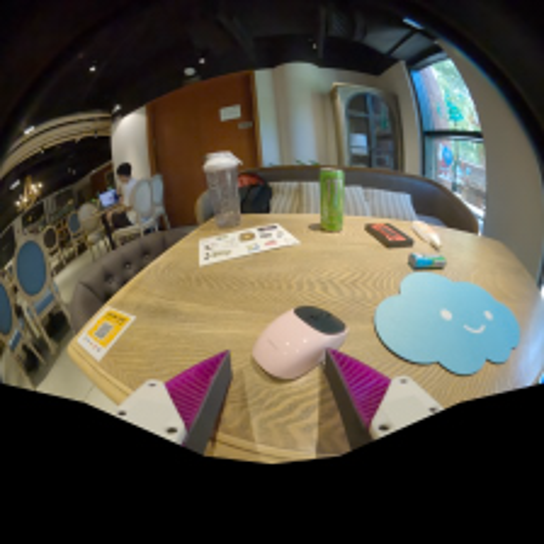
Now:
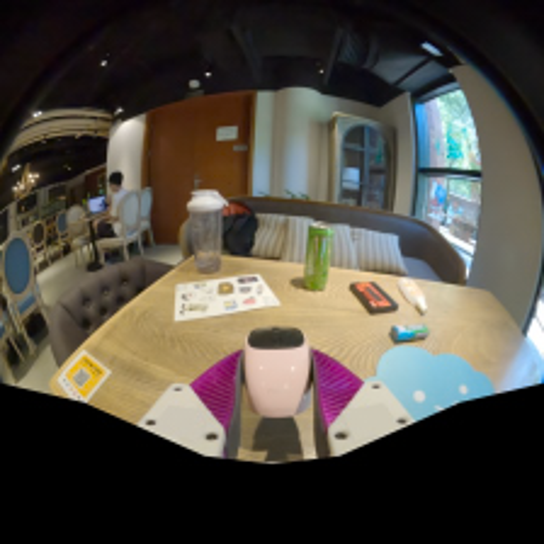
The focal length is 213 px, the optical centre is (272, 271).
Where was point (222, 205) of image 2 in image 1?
[237, 164]
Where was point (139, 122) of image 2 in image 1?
[140, 115]
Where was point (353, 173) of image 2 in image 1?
[360, 139]
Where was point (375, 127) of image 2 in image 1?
[376, 94]
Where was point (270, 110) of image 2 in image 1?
[271, 86]
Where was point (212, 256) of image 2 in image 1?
[231, 214]
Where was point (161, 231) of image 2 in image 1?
[176, 216]
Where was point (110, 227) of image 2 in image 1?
[124, 215]
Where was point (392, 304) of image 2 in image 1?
[407, 239]
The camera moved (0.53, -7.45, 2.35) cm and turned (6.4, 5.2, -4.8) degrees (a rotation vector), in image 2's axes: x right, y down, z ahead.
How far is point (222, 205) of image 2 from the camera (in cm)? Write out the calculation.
Match in image 1: (237, 164)
Lens distortion: too large to triangulate
Depth ≈ 51.0 cm
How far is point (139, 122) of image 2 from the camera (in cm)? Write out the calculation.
Match in image 1: (140, 115)
Lens distortion: too large to triangulate
Depth ≈ 241.3 cm
